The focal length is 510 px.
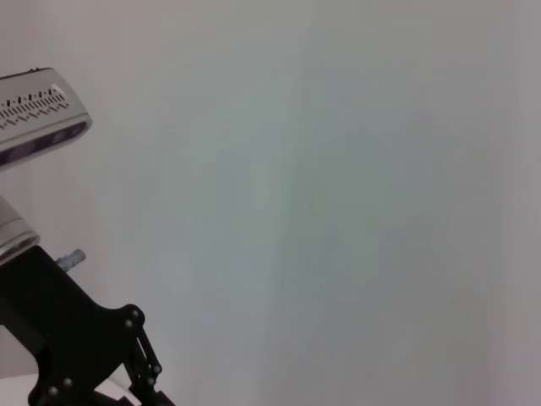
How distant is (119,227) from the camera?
77.0 centimetres

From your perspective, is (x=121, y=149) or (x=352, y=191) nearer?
(x=352, y=191)

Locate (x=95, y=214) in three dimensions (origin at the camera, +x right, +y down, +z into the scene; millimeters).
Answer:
(-285, 16, 813)

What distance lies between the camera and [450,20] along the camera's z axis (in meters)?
0.427

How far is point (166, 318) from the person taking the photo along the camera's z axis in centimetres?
69.7

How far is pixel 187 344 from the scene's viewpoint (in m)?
0.666

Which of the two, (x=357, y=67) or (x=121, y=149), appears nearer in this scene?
(x=357, y=67)

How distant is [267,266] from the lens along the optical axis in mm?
568

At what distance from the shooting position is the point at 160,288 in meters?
0.707

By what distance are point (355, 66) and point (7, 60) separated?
2.297 ft

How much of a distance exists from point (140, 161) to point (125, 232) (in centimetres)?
11.0

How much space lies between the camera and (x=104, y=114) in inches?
30.97

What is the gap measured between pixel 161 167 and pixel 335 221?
301mm

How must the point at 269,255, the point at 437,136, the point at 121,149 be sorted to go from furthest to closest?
the point at 121,149
the point at 269,255
the point at 437,136

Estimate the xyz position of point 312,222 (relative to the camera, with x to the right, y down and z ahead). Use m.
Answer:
(0.037, 0.019, 0.525)

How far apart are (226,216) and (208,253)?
5.8 cm

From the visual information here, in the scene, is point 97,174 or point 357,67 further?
point 97,174

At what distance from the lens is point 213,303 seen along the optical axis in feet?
2.073

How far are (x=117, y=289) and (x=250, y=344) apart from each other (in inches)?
11.32

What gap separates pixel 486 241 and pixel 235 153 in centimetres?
30.8

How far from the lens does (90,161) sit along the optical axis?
81.9 cm

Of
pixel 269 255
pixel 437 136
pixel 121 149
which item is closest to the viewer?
pixel 437 136

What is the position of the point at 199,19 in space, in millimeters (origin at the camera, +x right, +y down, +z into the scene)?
(-96, -229, 639)
